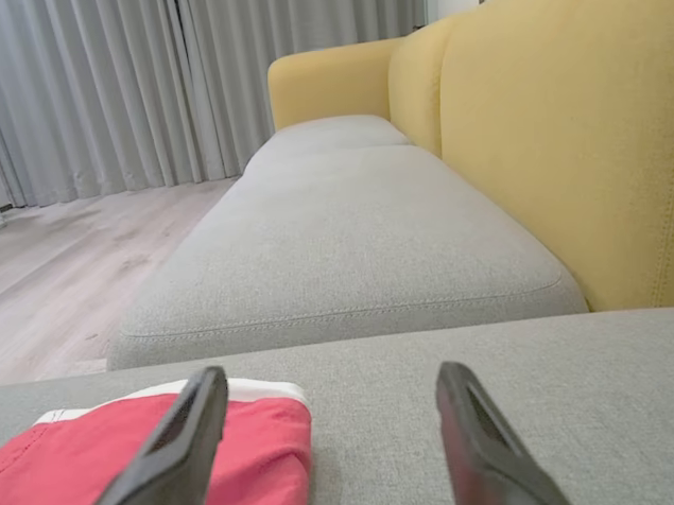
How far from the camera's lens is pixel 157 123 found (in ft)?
11.672

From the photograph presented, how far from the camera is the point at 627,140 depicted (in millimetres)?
534

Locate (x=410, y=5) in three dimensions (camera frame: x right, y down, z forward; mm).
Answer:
(434, -1452, 3394)

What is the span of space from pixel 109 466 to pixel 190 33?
359.2 centimetres

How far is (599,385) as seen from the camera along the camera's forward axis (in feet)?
1.000

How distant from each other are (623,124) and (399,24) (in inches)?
123.34

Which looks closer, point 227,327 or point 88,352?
point 227,327

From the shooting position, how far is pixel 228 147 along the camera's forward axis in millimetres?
3607

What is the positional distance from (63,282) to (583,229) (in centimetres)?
181.4

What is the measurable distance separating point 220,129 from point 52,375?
8.509ft

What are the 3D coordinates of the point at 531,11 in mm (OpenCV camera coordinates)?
(284, -349, 832)

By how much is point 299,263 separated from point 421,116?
1168mm

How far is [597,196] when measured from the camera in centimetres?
59.3

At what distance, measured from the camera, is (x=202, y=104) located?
3.533 m

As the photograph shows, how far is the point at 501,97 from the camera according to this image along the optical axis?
94.0cm

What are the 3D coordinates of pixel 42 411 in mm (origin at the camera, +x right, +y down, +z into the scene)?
(-207, 110, 349)

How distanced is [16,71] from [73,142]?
20.43 inches

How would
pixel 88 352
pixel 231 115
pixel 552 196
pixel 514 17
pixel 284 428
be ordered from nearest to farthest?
pixel 284 428
pixel 552 196
pixel 514 17
pixel 88 352
pixel 231 115

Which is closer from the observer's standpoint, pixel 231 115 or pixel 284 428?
pixel 284 428

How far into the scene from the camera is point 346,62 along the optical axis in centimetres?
264.3

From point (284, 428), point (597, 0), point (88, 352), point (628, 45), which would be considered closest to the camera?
point (284, 428)

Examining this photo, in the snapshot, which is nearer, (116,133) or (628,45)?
(628,45)

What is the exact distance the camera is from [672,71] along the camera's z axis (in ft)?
1.578
